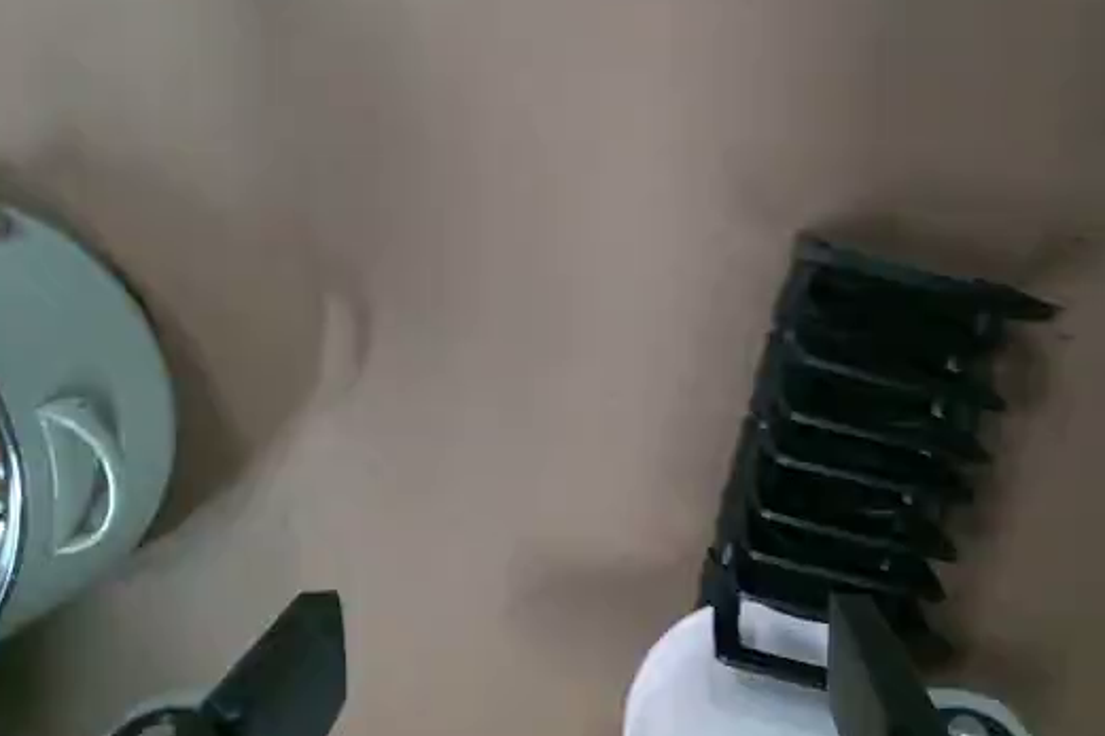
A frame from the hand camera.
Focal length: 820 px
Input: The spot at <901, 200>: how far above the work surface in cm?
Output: 0.0 cm
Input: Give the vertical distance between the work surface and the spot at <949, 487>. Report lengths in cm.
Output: 2.4 cm
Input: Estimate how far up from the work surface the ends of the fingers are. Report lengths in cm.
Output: 32.6 cm
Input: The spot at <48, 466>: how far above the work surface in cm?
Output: 12.2 cm
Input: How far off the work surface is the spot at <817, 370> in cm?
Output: 3.2 cm
